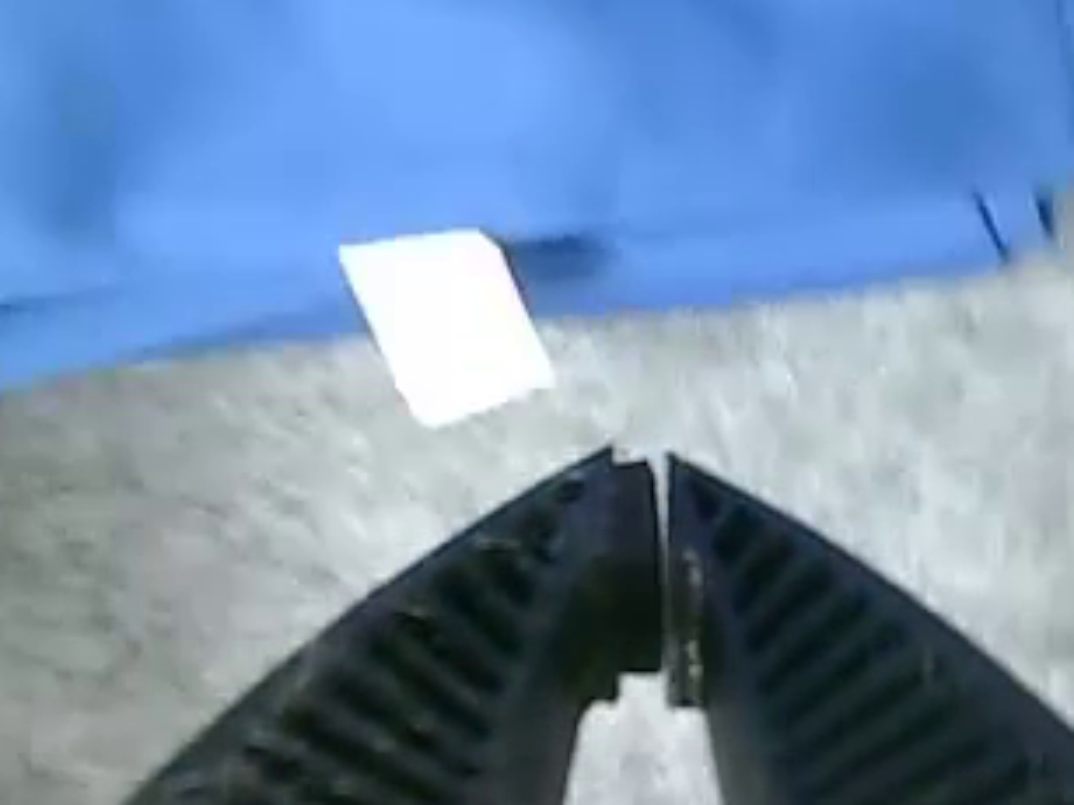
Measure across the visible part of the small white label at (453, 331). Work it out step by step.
Actual size ≈ 2.0 cm
Edge pixels: (411, 236), (489, 412)
Size in the image = √((489 - 411)² + (412 - 236)²) = 193 px
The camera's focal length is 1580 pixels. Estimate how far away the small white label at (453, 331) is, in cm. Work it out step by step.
Depth = focal length × actual size / size in the image = 1580 × 2.0 / 193 = 16.4 cm
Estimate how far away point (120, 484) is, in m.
0.20
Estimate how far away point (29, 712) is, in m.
0.21
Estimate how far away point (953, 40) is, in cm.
15.8
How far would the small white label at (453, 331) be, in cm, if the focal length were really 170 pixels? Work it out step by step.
Depth = focal length × actual size / size in the image = 170 × 2.0 / 193 = 1.8 cm
